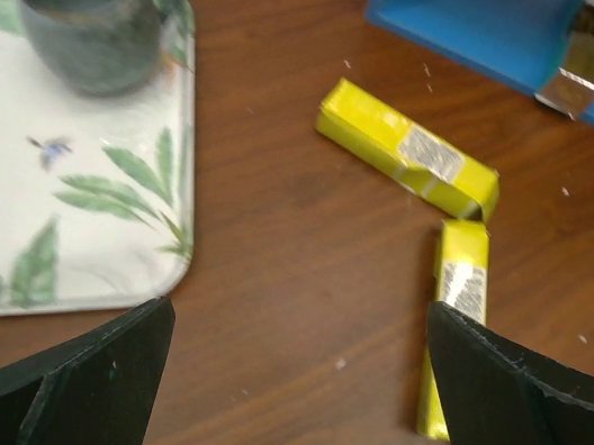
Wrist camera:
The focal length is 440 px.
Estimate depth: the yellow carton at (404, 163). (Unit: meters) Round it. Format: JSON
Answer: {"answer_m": 0.37}
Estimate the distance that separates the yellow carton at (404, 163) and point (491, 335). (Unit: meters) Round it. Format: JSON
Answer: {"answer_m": 0.28}
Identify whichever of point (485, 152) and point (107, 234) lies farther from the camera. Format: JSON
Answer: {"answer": "point (485, 152)"}
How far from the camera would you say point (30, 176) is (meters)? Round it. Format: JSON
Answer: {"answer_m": 0.35}
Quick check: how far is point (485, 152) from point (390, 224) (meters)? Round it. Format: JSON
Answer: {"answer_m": 0.13}
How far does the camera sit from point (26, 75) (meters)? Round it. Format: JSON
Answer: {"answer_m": 0.38}
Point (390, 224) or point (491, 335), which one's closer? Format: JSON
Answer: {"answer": "point (491, 335)"}
